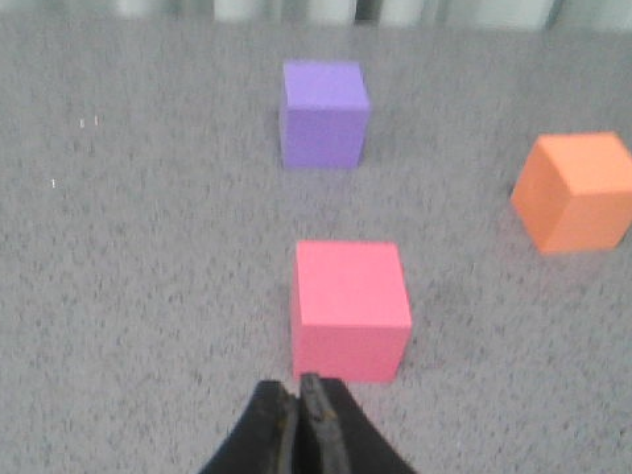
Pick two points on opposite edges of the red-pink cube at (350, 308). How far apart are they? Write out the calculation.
Physical size ≈ 8.3 cm
Endpoints: (350, 242), (350, 380)
Size in the image = 380 - 242 = 138 px
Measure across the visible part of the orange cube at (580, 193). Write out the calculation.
Physical size ≈ 8.4 cm
Endpoints: (578, 133), (583, 249)
Size in the image = √((583 - 578)² + (249 - 133)²) = 116 px
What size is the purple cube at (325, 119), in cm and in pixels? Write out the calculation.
Physical size ≈ 8.1 cm
Endpoints: (325, 62), (325, 167)
Size in the image = 167 - 62 = 105 px
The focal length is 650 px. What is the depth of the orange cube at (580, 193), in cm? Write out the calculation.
Depth = focal length × physical size / size in the image = 650 × 8.4 / 116 = 47.1 cm
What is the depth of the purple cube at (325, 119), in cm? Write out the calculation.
Depth = focal length × physical size / size in the image = 650 × 8.1 / 105 = 50.1 cm
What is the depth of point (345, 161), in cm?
51.5
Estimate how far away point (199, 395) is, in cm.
37.7
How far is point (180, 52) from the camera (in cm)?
61.4
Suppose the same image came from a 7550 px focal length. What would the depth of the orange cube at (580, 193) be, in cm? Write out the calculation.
Depth = focal length × physical size / size in the image = 7550 × 8.4 / 116 = 546.7 cm
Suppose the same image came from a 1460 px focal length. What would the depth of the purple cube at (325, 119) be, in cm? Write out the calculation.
Depth = focal length × physical size / size in the image = 1460 × 8.1 / 105 = 112.6 cm
